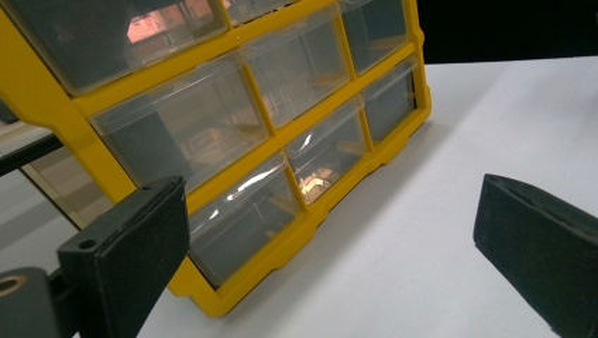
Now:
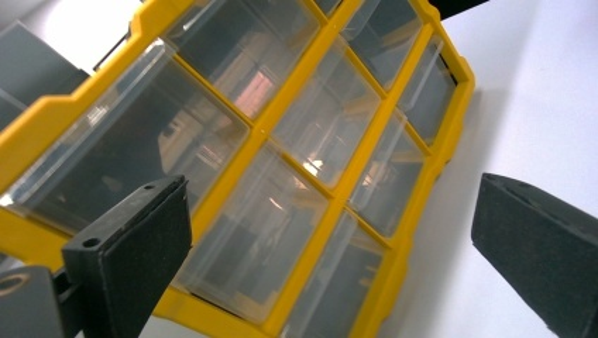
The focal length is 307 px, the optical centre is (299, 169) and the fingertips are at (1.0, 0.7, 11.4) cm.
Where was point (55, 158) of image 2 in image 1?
out of view
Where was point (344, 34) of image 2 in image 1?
[342, 3]
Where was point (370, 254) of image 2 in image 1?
[286, 213]
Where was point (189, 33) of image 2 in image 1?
out of view
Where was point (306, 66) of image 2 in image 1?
[301, 9]
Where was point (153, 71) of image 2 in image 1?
out of view
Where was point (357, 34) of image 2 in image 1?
[352, 9]
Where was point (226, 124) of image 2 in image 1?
[206, 23]
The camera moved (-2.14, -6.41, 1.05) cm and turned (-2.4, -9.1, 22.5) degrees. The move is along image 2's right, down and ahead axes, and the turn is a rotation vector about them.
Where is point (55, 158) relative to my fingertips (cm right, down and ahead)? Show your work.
Same point in image 1: out of view, so can't triangulate
Depth by eye ≈ 15.7 cm
Right of the camera = (x − centre x) × depth ÷ focal length = (55 − 299) × 15.7 ÷ 307 = -12.5 cm
Down from the camera = (y − centre y) × depth ÷ focal length = (158 − 169) × 15.7 ÷ 307 = -0.6 cm
From the fingertips = (right, down, depth) − fingertips = (-12.5, -0.6, 15.7) − (1.0, 0.7, 11.4) = (-13.5, -1.3, 4.3) cm
Between the fingers? no
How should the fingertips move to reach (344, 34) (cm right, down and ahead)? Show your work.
Same point in image 1: (342, 3)
Lens distortion: small
Corrected for the turn = (342, 3) rotated by (2.4, 9.1, -22.5) degrees = (320, -31)
Disparity in y = -31 − 34 = -65 px
Pixels from centre = -31 − 169 = -200 px
Depth = (focal length × move down − pixels from centre × move ahead) ÷ disparity = (307 × (-6.41) − (-200) × 1.05) ÷ (-65) = (-1967.87 − (-210)) ÷ (-65) = -1757.87 ÷ (-65) = 27.0 cm
Right of the camera = (x − centre x) × depth ÷ focal length = (344 − 299) × 27.0 ÷ 307 = 4.0 cm
Down from the camera = (y − centre y) × depth ÷ focal length = (34 − 169) × 27.0 ÷ 307 = -11.9 cm
From the fingertips = (right, down, depth) − fingertips = (4.0, -11.9, 27.0) − (1.0, 0.7, 11.4) = (3.0, -12.6, 15.6) cm
Between the fingers? no
